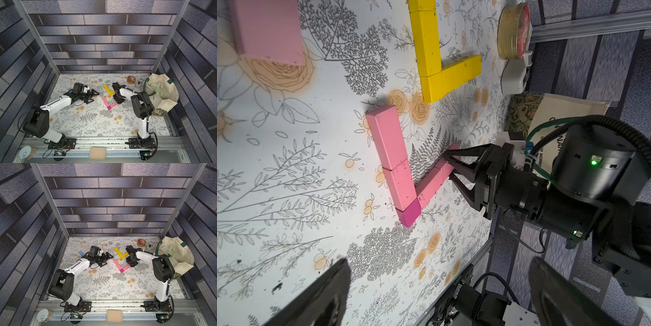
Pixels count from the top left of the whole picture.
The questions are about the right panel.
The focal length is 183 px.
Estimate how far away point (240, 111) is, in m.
0.112
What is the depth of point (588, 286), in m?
0.589
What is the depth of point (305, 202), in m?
0.153
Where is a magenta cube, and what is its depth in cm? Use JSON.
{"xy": [410, 215], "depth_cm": 24.9}
